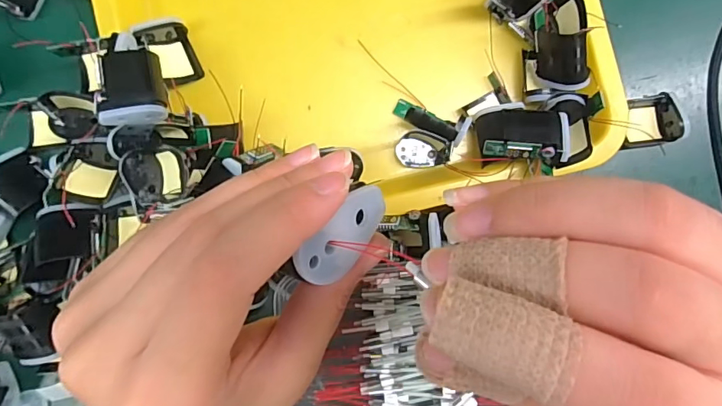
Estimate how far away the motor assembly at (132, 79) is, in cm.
29.5
